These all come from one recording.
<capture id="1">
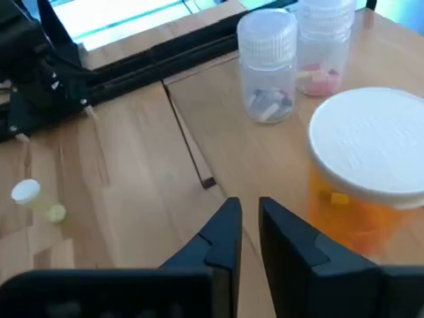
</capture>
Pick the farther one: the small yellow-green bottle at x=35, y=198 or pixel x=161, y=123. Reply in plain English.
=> Comparing the small yellow-green bottle at x=35, y=198 with pixel x=161, y=123, the object at greater depth is pixel x=161, y=123.
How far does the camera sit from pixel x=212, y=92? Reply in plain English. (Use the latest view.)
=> From the lens, pixel x=212, y=92 is about 215 millimeters away.
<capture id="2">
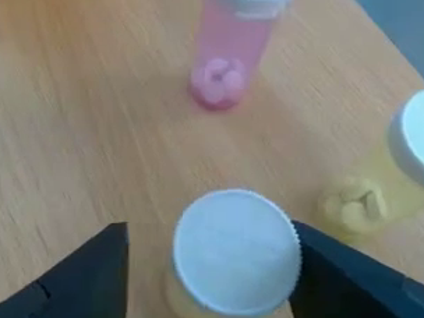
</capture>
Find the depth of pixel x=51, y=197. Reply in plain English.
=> In this image, the depth of pixel x=51, y=197 is roughly 151 millimeters.
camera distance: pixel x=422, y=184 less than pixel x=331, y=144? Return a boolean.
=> True
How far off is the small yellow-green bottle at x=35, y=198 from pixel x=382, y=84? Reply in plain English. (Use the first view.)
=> The 3D distance between pixel x=382, y=84 and the small yellow-green bottle at x=35, y=198 comes to 333 millimeters.
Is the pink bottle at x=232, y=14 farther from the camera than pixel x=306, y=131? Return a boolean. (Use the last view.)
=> False
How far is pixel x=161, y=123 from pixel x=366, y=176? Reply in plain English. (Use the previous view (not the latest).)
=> The 3D distance between pixel x=161, y=123 and pixel x=366, y=176 comes to 361 millimeters.
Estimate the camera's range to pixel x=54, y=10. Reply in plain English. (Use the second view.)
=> Pixel x=54, y=10 has a depth from the camera of 182 millimeters.
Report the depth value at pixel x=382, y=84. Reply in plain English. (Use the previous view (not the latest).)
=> The distance from the camera to pixel x=382, y=84 is 185 millimeters.
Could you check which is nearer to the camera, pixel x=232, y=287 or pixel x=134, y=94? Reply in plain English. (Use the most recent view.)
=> Of pixel x=232, y=287 and pixel x=134, y=94, the shallower in depth is pixel x=232, y=287.
